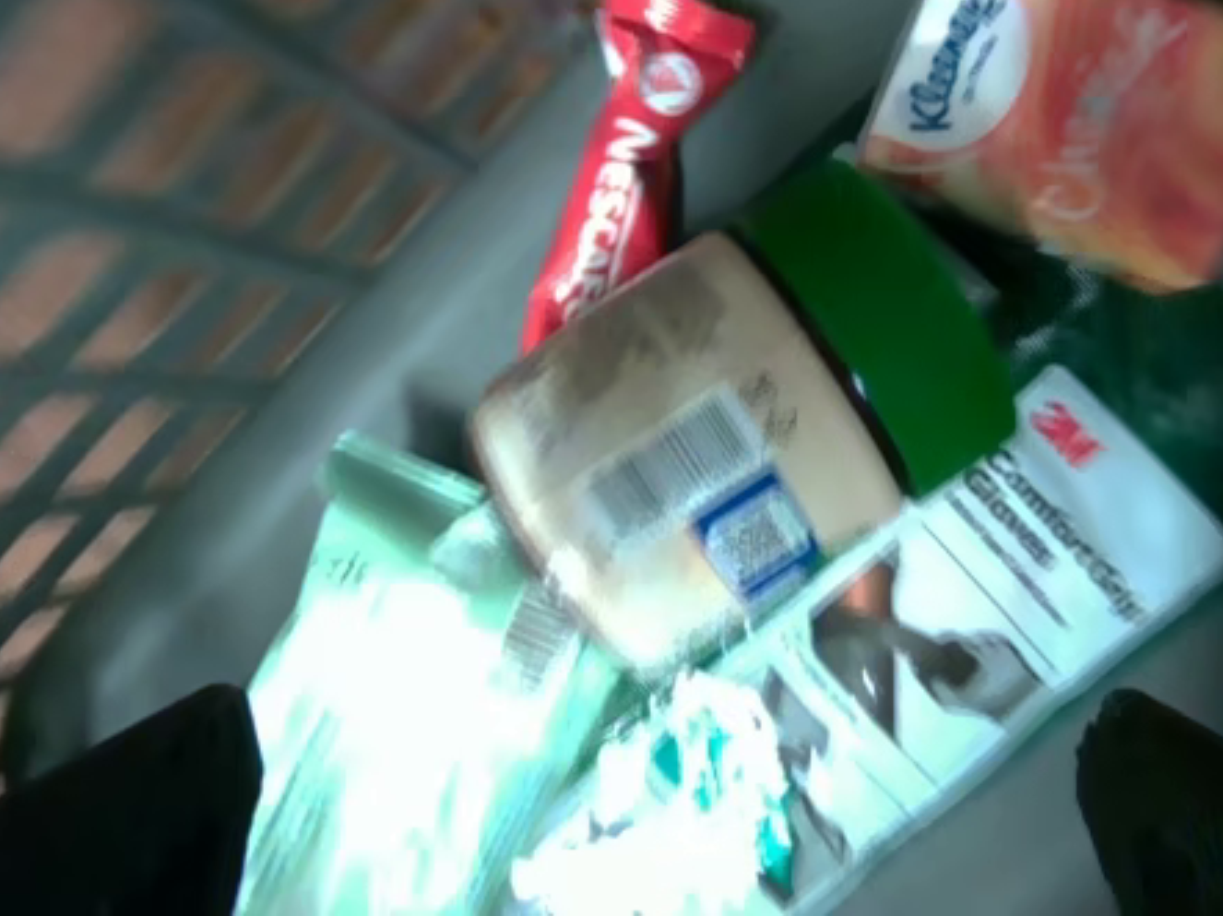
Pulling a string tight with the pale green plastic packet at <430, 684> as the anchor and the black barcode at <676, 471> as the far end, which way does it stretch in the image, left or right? right
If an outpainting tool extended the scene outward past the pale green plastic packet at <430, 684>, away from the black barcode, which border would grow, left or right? left
